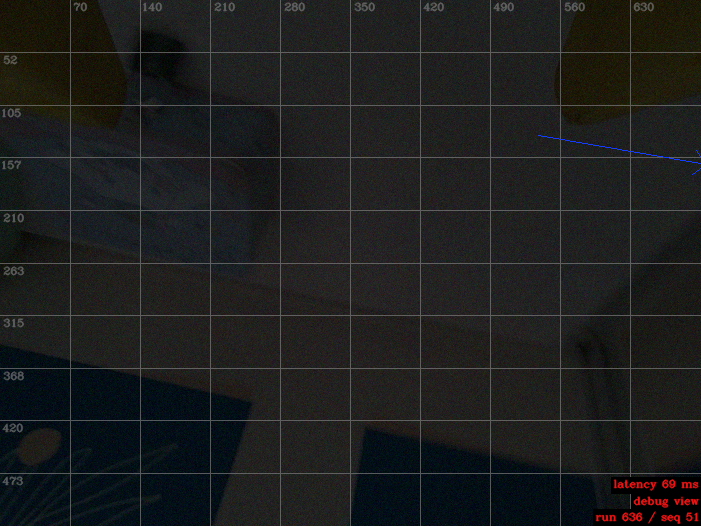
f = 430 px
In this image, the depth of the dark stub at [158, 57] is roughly 0.291 m.
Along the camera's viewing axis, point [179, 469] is 0.415 m out.
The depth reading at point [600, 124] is 0.293 m.
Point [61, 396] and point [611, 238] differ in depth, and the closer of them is point [611, 238].
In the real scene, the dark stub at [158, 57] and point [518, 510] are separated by 0.508 m, point to point.
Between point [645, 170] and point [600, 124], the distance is 0.057 m.
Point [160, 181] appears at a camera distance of 0.306 m.
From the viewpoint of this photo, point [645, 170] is 0.315 m away.
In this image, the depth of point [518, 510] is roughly 0.427 m.
